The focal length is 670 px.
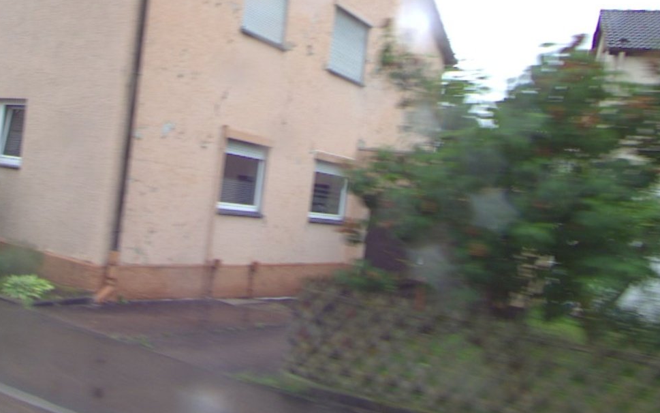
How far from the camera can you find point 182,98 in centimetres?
926

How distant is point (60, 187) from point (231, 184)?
289cm

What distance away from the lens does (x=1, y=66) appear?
31.3ft

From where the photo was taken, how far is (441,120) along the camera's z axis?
5.99m

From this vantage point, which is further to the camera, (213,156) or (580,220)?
(213,156)

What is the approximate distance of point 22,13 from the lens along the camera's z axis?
30.7 ft

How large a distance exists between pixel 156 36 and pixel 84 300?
11.3 feet

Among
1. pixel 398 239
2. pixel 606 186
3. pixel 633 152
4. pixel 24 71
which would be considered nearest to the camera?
pixel 606 186

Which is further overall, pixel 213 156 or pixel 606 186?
pixel 213 156

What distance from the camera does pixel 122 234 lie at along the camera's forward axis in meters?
8.54

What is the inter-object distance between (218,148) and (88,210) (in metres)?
2.38

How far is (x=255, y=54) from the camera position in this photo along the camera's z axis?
34.9 feet

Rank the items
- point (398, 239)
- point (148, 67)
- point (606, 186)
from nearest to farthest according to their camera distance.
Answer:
point (606, 186) → point (398, 239) → point (148, 67)

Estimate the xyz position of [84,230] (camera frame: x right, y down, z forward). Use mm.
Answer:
(-3214, 305, 8455)

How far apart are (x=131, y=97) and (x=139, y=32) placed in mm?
812

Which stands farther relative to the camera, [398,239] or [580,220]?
[398,239]

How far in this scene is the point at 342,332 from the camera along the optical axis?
679 centimetres

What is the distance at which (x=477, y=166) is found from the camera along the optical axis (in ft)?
17.8

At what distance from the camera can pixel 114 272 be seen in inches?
327

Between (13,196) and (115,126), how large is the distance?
89.1 inches

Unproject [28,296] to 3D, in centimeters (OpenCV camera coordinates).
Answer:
(-354, 103, 747)

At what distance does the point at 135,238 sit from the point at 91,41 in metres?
2.62

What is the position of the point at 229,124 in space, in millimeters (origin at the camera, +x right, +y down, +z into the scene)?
(-1555, -1220, 10267)
